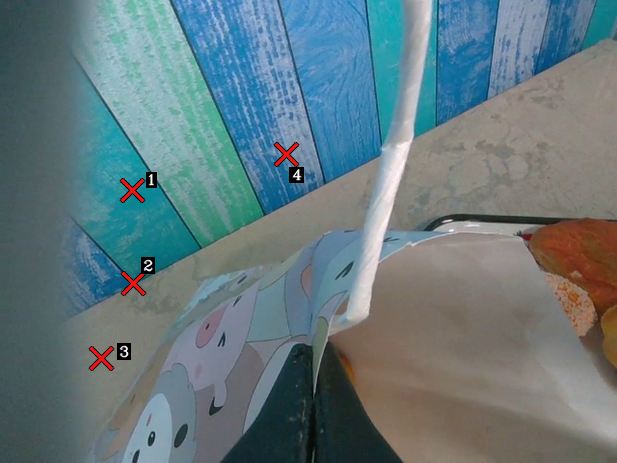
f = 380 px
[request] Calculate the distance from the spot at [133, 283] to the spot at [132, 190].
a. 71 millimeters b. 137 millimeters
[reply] b
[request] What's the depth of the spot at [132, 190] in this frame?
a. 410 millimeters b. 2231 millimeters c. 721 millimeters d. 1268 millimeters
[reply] a
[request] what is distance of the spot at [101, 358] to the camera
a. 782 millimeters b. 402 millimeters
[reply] b
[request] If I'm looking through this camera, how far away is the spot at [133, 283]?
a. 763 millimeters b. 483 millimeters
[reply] b
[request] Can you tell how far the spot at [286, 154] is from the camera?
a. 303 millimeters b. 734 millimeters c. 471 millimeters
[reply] c
